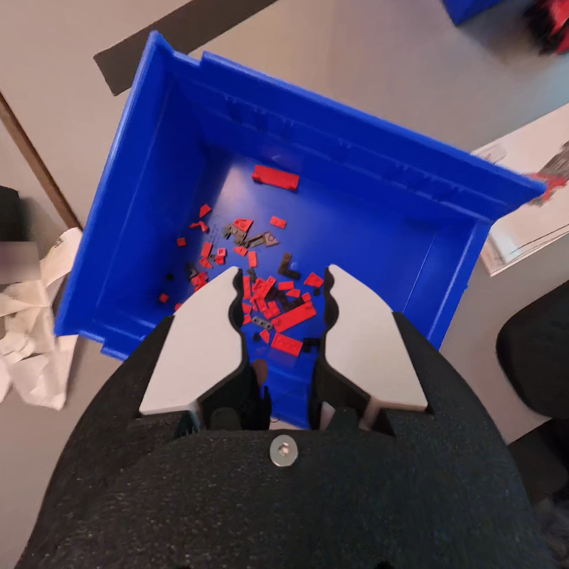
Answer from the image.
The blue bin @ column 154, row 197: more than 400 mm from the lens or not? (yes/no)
no
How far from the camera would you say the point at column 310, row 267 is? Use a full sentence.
The range from the camera to the point at column 310, row 267 is 262 mm.
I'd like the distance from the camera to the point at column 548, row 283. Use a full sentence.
The distance between the lens and the point at column 548, row 283 is 273 mm.
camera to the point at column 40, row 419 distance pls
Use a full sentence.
The distance from the camera to the point at column 40, row 419 comes out to 254 mm.
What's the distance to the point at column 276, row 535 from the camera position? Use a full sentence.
In camera coordinates, the point at column 276, row 535 has a depth of 39 mm.
